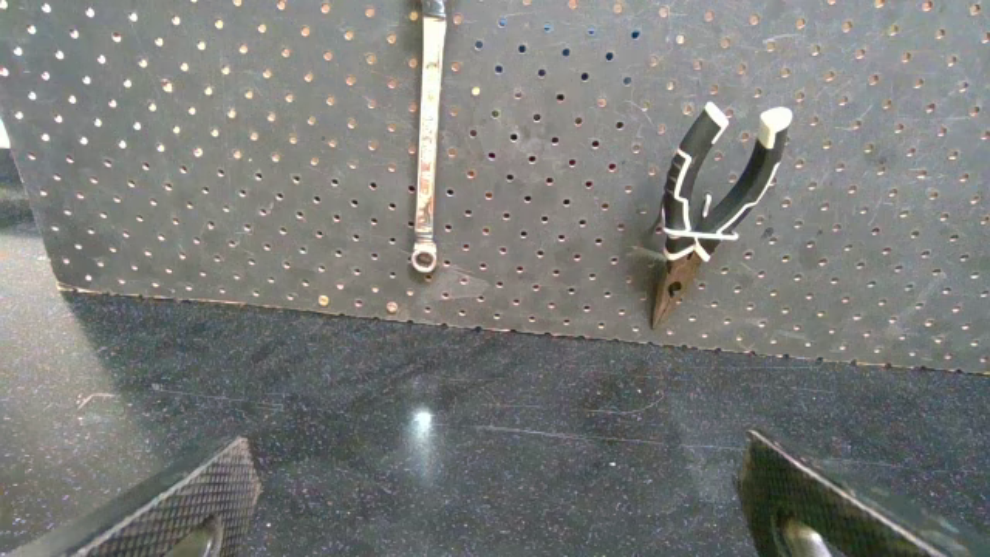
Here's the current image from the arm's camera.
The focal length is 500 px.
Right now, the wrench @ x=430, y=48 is 263 mm from the gripper tips.
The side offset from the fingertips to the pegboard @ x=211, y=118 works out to 196 mm to the left.
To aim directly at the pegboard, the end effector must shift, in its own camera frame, up.
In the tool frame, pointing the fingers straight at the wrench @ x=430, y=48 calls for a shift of 48 mm to the left and 64 mm up.
